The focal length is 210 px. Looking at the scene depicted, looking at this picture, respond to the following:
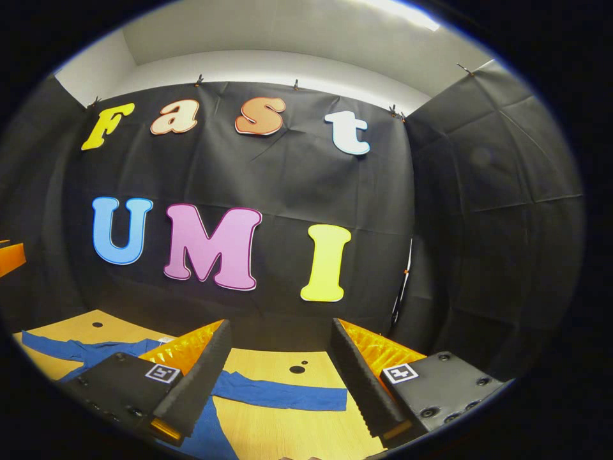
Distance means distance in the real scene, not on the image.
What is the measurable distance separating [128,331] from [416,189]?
1.465m

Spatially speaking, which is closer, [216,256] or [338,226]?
[216,256]

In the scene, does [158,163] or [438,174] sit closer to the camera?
[158,163]

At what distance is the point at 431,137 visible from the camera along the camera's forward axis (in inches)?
28.56

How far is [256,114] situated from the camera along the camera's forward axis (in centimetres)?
70.9

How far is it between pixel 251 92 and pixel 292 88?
20.0 centimetres

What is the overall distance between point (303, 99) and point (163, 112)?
0.658 m

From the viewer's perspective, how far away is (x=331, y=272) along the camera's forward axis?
729mm

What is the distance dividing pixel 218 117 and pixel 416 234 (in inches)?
40.40

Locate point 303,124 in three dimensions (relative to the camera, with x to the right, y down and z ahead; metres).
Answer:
(0.004, -0.499, 0.746)

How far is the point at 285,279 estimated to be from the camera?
0.692 metres

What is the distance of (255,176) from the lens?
690 mm

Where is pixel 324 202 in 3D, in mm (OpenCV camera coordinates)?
(66, -112, 739)

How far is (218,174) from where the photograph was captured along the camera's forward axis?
2.147 ft

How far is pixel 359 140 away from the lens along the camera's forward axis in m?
0.797

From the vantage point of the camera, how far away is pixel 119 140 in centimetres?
53.4

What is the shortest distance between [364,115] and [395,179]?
1.283 feet

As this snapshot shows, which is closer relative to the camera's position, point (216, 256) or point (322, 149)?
point (216, 256)

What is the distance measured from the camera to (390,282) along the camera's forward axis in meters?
0.789

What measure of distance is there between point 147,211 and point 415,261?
44.06 inches

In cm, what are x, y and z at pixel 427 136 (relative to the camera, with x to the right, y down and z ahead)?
(59.9, -50.2, 75.2)
